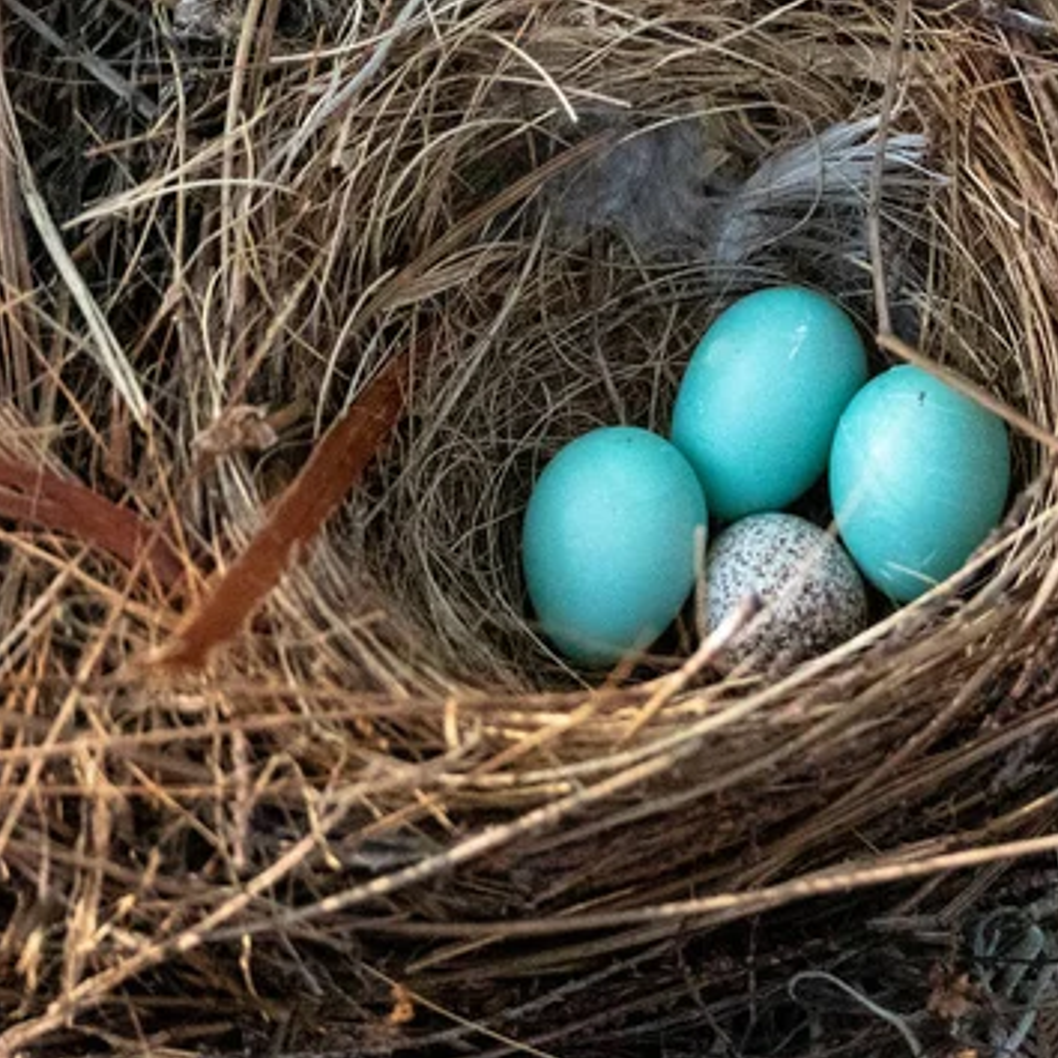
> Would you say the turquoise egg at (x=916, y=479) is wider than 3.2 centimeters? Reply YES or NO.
NO
